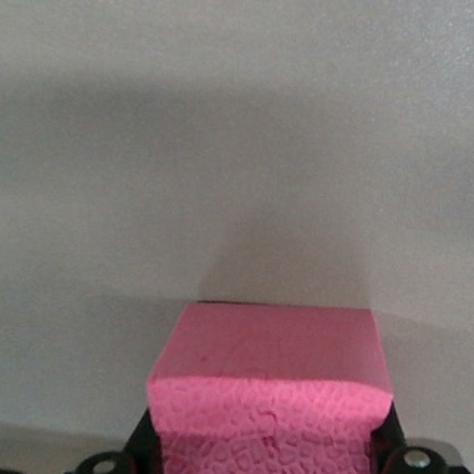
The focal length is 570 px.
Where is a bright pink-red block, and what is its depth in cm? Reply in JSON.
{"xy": [270, 398], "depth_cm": 12.7}
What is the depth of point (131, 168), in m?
0.177
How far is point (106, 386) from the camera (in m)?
0.195
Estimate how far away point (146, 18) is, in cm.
16.6
